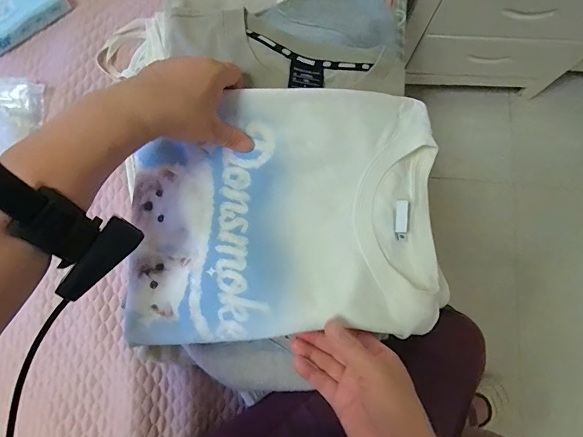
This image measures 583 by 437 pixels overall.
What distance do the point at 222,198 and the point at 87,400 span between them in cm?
32.3

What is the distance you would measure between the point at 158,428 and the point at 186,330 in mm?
192

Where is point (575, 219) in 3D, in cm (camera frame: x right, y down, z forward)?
(83.5, 0.3, 110.2)

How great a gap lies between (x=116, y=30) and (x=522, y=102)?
3.714 ft

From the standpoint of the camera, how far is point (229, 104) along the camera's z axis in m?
0.375

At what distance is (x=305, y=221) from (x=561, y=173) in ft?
3.637

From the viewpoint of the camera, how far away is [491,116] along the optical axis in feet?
3.748

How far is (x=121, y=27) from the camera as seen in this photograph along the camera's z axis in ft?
1.788

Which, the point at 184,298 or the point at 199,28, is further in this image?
the point at 199,28

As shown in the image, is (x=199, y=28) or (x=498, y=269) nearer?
(x=199, y=28)

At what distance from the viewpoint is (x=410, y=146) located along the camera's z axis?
41.4 cm

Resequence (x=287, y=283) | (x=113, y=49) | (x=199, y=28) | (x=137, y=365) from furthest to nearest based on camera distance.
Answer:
(x=113, y=49) > (x=137, y=365) > (x=199, y=28) > (x=287, y=283)

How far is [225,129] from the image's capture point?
0.348 metres

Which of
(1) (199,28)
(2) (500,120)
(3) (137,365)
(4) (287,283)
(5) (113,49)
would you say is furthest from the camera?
(2) (500,120)

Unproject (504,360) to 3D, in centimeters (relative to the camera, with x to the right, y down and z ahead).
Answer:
(62.9, 42.0, 110.3)

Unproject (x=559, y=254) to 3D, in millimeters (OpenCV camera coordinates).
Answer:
(809, 110, 1131)

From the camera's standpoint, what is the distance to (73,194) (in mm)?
250

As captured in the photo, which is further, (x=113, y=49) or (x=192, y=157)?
(x=113, y=49)

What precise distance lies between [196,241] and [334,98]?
8.40 inches

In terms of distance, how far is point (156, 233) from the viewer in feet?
1.193

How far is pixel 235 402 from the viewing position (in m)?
0.473

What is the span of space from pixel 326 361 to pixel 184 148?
0.840 feet

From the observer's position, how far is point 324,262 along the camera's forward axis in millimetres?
366
